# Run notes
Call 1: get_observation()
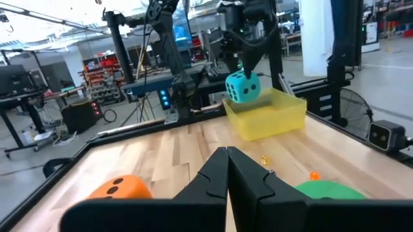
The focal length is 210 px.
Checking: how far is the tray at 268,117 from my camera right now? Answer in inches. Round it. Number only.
21
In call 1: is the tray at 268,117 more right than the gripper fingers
Yes
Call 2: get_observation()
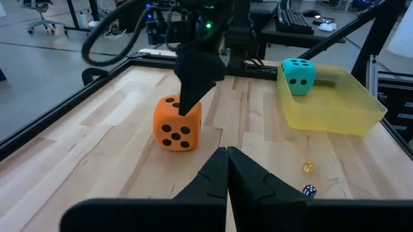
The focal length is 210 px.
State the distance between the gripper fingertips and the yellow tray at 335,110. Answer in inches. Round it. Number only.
15
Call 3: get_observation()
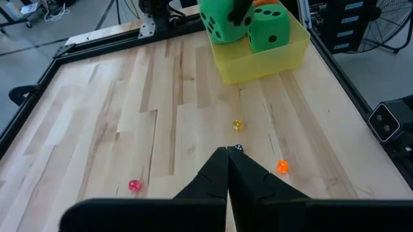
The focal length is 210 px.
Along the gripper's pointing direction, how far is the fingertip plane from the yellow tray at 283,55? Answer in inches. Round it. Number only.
13
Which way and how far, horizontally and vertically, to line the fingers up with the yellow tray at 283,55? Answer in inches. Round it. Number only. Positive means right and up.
(+5, +1)
